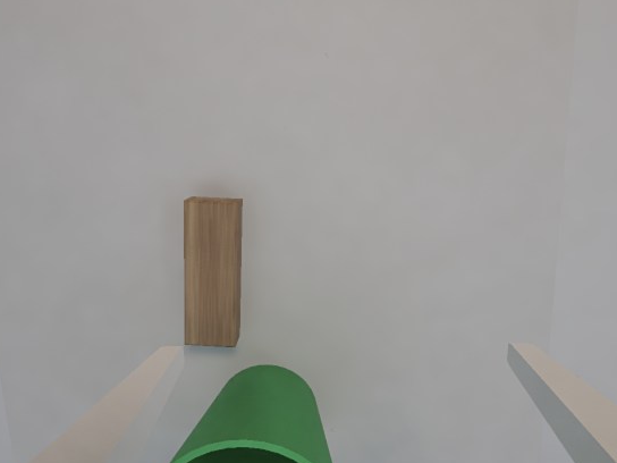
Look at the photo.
From the viewpoint of this photo, the block at (212, 270) is 242mm away.
The camera's distance to the spot at pixel (601, 385) comes out to 269mm.
The picture puts the spot at pixel (347, 292) at a depth of 261mm.
Judging by eye, the spot at pixel (336, 285) is 260mm from the camera.
The distance separating the spot at pixel (136, 236) and the block at (212, 270) is roughly 48mm.
From the spot at pixel (601, 385) to the spot at pixel (347, 292) it is 150mm.
